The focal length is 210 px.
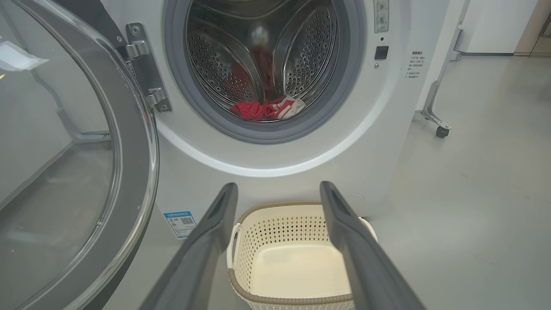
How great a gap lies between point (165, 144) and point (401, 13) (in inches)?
18.06

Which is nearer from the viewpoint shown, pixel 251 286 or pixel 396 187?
pixel 251 286

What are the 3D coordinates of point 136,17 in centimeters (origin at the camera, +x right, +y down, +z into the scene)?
(-20.2, -21.2, 29.0)

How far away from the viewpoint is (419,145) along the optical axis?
3.477 feet

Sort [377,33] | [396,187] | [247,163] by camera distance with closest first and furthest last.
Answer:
1. [377,33]
2. [247,163]
3. [396,187]

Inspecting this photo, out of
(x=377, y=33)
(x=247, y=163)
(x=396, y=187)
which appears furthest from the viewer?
(x=396, y=187)

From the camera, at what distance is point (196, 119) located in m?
0.40

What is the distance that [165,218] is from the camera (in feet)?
1.76

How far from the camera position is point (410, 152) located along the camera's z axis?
100.3 centimetres

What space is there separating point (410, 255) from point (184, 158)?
0.65 m

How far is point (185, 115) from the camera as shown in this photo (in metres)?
0.39

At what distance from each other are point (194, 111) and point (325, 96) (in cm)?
24.9

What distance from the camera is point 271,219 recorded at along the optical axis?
53.0 cm

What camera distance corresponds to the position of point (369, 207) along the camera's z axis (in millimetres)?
593

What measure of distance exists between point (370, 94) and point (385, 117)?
2.19 inches

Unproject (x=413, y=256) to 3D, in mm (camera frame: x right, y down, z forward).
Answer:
(387, 260, 581)

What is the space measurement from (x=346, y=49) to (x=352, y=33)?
0.086 feet

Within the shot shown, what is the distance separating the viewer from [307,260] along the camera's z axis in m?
0.53

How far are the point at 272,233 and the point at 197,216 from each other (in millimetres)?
199

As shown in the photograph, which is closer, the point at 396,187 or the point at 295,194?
the point at 295,194

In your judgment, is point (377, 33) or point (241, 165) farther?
point (241, 165)

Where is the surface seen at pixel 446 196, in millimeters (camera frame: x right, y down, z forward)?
(658, 125, 794)

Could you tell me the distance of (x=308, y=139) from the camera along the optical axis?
0.44m
